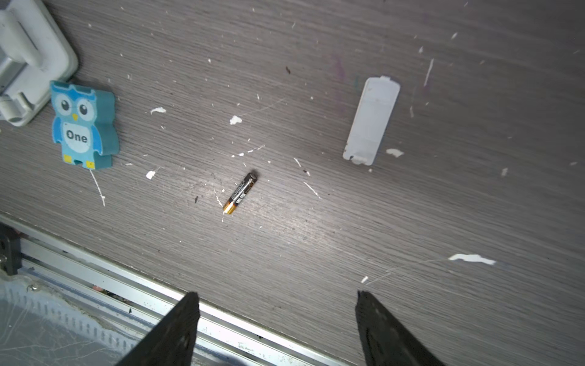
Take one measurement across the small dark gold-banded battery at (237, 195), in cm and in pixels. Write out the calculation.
Actual size ≈ 4.5 cm
Endpoints: (225, 213), (254, 173)
Size in pixels = √((254 − 225)² + (213 − 173)²) = 49 px
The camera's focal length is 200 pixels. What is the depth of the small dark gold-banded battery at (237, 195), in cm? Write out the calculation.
Distance = focal length × actual size ÷ size in pixels = 200 × 4.5 ÷ 49 = 18.4 cm
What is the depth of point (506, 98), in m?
0.147
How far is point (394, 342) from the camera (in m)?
0.064
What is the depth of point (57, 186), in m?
0.233
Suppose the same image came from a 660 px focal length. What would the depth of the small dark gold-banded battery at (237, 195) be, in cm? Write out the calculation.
Distance = focal length × actual size ÷ size in pixels = 660 × 4.5 ÷ 49 = 60.6 cm
